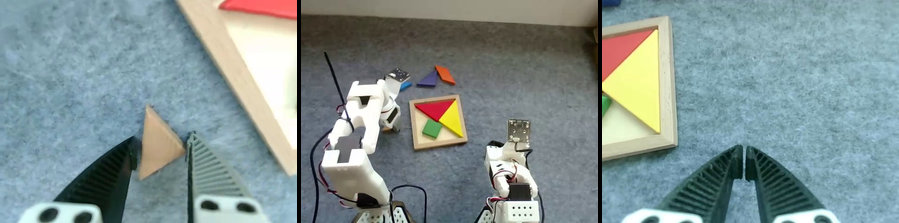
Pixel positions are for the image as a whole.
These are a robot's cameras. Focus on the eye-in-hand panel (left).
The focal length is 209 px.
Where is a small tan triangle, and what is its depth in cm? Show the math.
Pixel: (157, 144)
Opposite edges: (141, 141), (184, 146)
Apparent size = √((184 - 141)² + (146 - 141)²) = 43 px
Physical size ≈ 2.3 cm
Distance = focal length · physical size / apparent size = 209 · 2.3 / 43 = 11.2 cm
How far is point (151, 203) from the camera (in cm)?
14.5
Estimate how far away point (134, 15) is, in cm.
8.9
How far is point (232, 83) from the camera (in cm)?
9.5
